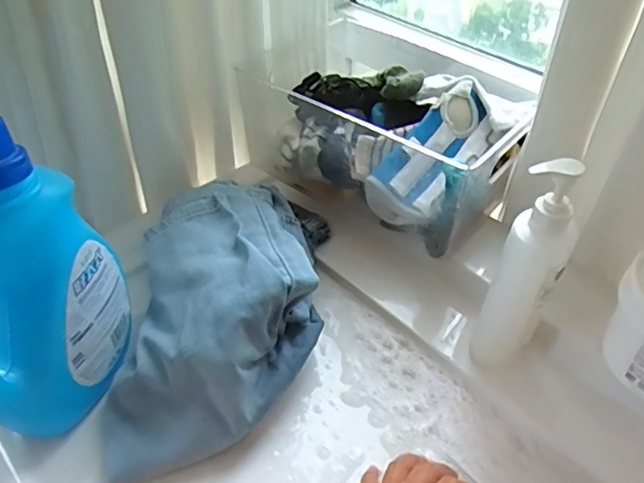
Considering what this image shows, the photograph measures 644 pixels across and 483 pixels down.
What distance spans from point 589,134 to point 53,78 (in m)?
0.55

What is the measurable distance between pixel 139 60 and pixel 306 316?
1.163 feet

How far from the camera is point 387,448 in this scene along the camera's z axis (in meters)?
0.55

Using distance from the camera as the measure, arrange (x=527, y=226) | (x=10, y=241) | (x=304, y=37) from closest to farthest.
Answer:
(x=10, y=241)
(x=527, y=226)
(x=304, y=37)

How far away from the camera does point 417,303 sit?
0.75 metres

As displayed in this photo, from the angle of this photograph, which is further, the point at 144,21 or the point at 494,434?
the point at 144,21

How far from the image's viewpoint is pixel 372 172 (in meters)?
0.67

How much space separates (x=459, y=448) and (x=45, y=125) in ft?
1.76

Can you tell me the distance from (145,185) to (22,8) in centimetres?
30.8

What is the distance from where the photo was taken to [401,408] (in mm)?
579

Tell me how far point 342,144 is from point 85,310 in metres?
0.34

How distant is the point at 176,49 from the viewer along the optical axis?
65.6 cm

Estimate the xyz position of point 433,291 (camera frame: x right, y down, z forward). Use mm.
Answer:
(145, 66, 751)

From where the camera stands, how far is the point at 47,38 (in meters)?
0.54

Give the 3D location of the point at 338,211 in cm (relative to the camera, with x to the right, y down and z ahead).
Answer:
(2.1, -3.9, 73.8)

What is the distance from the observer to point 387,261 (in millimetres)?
750

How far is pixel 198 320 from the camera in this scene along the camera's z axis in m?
0.53

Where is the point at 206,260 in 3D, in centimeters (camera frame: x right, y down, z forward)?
(-12.1, 2.0, 59.2)

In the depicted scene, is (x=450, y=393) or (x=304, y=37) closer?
(x=450, y=393)

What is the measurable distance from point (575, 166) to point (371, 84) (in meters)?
0.37

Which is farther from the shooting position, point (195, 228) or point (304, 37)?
point (304, 37)

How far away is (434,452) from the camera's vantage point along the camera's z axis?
54.9cm

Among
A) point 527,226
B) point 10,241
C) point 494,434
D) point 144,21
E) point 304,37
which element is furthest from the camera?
point 304,37
